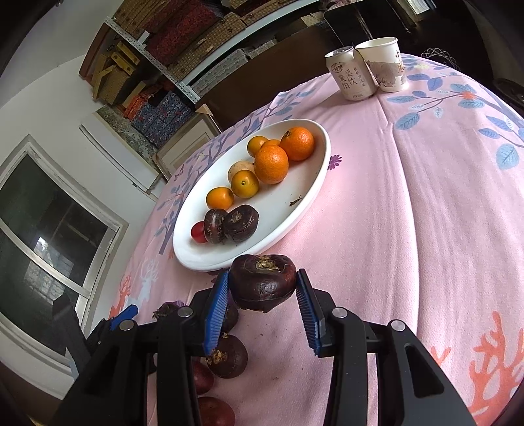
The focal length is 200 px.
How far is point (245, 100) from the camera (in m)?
1.00
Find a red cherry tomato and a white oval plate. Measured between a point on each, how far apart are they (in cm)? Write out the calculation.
Red cherry tomato: at (198, 233), depth ~ 25.2 cm
White oval plate: at (295, 183), depth ~ 22.8 cm
Gap in the image plane ~ 13.4 cm
Depth gap = 25.2 - 22.8 = 2.4 cm
Straight-line distance = sqrt(gap in the image plane**2 + depth gap**2) = sqrt(13.4**2 + 2.4**2) = 13.6 cm
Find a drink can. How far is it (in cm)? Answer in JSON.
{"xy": [350, 75], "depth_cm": 22.8}
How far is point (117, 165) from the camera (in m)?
1.16
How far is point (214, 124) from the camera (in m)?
1.09
